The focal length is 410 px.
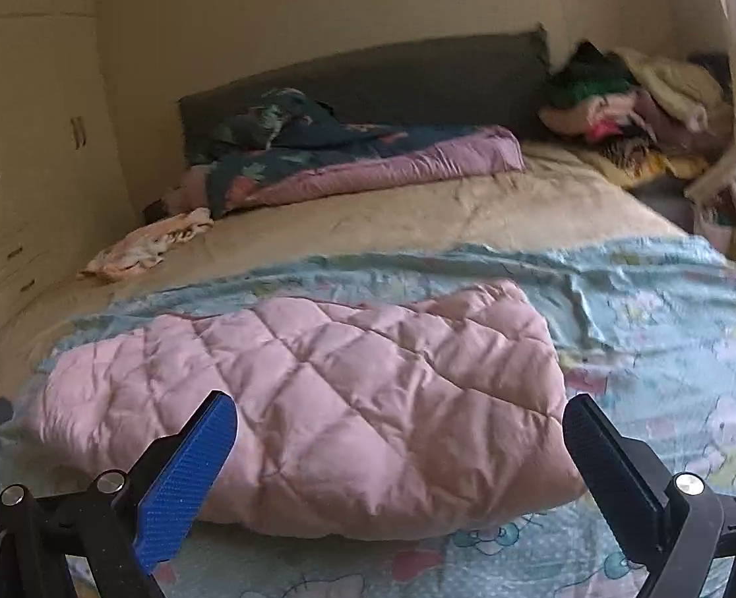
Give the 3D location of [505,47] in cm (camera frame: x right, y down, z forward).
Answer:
(71.5, -135.2, 177.2)

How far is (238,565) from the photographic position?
0.909ft

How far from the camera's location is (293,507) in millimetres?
253

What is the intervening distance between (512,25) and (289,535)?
8.224 feet

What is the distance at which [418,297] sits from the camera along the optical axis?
24.47 inches

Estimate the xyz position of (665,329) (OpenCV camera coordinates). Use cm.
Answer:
(38.4, 4.3, 42.2)

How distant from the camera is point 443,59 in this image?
1.842 metres

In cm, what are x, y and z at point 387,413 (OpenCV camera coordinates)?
(1.4, 8.6, 29.6)

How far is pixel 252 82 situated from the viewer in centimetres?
207.3

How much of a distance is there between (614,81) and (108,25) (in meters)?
3.320

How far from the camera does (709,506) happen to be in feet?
0.165

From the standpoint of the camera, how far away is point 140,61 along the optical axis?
7.097 feet

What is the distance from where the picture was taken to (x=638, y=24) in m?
1.630

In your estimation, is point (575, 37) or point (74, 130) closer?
point (575, 37)

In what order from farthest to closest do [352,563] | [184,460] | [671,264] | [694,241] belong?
[694,241], [671,264], [352,563], [184,460]

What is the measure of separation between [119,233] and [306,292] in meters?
2.579

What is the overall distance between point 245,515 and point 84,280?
1314mm

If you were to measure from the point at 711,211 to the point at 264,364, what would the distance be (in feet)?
5.539

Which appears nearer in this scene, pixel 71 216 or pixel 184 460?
pixel 184 460

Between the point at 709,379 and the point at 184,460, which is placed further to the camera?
the point at 709,379

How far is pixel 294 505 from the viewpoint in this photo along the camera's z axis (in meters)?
0.253

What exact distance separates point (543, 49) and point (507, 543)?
2.253 metres

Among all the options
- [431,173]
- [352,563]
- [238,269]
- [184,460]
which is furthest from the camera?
[431,173]
